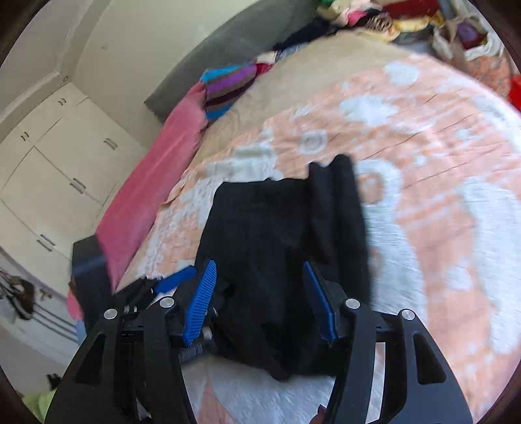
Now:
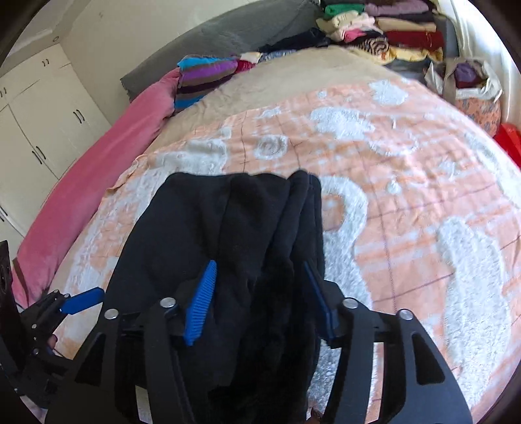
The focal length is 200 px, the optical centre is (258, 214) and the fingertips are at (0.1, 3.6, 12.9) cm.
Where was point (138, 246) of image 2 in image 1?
[208, 248]
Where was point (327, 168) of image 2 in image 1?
[363, 153]
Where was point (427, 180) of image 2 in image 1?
[446, 149]
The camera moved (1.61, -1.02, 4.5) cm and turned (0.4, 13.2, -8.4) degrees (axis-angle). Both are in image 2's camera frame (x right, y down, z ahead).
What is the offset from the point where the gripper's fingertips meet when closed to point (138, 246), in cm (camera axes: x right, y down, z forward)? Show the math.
Same point in image 1: (208, 248)
Lens distortion: too large to triangulate
Depth by eye ≈ 16.7 cm
Right of the camera ≈ -11.7 cm
Down from the camera ≈ 3.1 cm
From the fingertips = (right, down, depth) − fingertips = (-11.7, 3.1, 16.7) − (0.1, 3.6, 12.9) = (-11.8, -0.5, 3.8) cm
If I closed now, would that point be between the fingertips? no
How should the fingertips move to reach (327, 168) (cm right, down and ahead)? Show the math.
Same point in image 1: (363, 153)
Lens distortion: too large to triangulate
Depth by eye ≈ 22.4 cm
Right of the camera ≈ 8.2 cm
Down from the camera ≈ -5.4 cm
From the fingertips = (right, down, depth) − fingertips = (8.2, -5.4, 22.4) − (0.1, 3.6, 12.9) = (8.1, -9.0, 9.5) cm
If I closed now, would that point be between the fingertips? no
